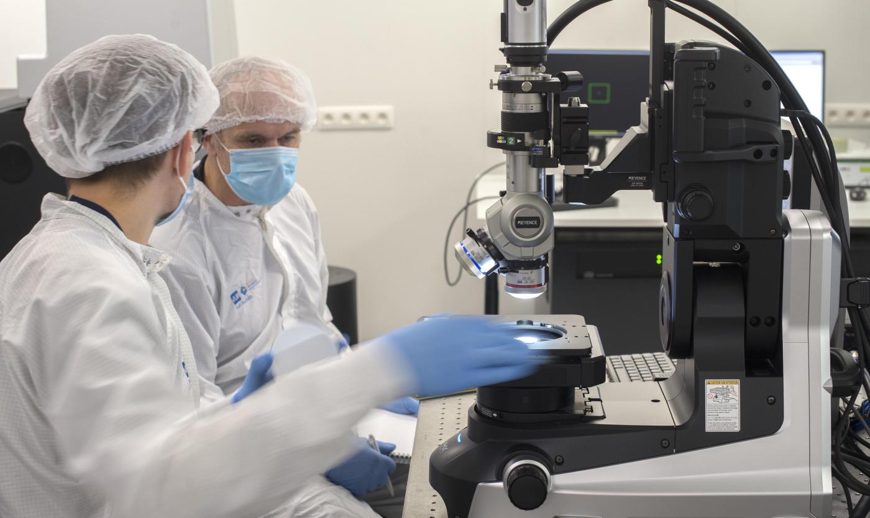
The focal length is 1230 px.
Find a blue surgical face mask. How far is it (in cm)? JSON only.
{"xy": [261, 173], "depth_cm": 212.7}
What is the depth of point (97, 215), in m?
1.558
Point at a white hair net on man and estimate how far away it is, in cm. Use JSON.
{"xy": [117, 104], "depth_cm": 158.7}
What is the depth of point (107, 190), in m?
1.604
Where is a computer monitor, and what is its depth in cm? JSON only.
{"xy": [632, 84], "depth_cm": 280.0}
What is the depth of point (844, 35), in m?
3.367
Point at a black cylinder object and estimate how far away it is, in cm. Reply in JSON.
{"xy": [526, 399], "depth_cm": 149.4}
